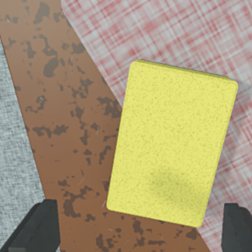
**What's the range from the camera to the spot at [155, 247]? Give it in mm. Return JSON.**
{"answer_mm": 280}

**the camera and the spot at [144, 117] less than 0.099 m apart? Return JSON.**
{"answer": false}

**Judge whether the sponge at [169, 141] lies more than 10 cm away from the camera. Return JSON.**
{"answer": true}

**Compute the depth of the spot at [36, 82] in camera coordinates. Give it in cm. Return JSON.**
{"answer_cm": 25.4}

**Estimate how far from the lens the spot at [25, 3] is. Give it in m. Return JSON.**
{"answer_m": 0.239}

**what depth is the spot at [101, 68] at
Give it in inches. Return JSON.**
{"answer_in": 9.6}

